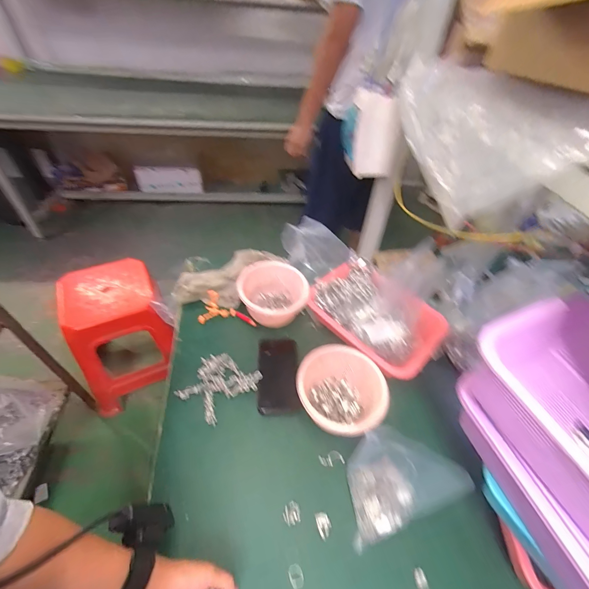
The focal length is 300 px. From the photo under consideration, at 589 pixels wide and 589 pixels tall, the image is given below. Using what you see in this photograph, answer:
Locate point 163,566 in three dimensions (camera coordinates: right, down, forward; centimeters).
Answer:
(-14.8, 30.6, 34.3)

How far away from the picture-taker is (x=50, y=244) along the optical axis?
1.69 meters

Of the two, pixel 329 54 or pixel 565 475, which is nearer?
pixel 565 475

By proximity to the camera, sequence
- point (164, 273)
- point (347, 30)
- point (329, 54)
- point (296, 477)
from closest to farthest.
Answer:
point (296, 477), point (347, 30), point (329, 54), point (164, 273)

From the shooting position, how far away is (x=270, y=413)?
559mm

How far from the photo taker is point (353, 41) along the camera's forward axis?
3.181 feet

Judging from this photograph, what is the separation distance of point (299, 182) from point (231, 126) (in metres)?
0.87

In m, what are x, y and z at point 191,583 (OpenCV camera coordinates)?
(-0.117, 0.329, 0.346)

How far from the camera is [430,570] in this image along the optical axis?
41.9 cm

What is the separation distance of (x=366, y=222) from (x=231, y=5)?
1.30 meters

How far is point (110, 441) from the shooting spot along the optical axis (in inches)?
46.40

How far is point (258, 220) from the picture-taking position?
2.16 meters

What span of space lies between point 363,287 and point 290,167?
5.958ft

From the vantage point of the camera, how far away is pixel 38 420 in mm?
856

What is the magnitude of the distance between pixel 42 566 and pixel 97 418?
109.2 cm

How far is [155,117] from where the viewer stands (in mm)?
1305

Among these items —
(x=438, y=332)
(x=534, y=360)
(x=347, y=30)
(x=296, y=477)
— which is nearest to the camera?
(x=534, y=360)

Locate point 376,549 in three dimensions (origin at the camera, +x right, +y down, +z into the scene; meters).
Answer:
(0.117, 0.361, 0.431)

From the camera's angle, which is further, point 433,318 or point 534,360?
point 433,318

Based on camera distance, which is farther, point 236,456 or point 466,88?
point 236,456

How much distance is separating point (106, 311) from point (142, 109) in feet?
3.17

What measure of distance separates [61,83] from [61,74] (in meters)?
0.06

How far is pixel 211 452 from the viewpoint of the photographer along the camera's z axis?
51.9cm
